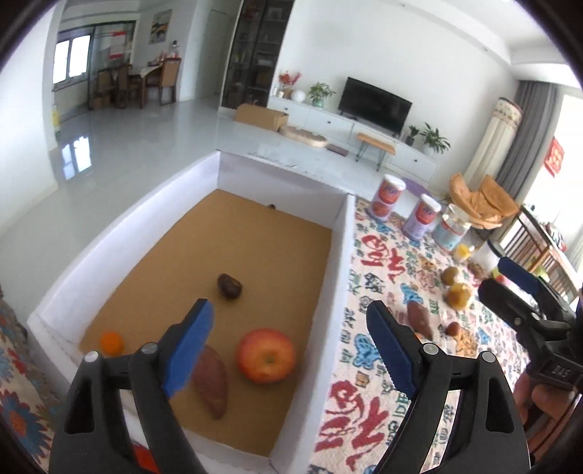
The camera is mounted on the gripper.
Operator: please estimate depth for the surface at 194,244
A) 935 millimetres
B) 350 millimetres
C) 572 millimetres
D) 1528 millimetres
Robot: B
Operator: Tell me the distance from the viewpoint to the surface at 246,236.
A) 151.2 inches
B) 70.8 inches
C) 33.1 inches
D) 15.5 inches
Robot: D
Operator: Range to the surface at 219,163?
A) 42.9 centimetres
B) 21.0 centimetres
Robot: A
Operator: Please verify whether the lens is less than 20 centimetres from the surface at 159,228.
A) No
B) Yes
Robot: A
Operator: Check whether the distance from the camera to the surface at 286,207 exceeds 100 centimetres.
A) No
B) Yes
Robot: A
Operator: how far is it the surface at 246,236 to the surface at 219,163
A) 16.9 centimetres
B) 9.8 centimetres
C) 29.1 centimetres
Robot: A
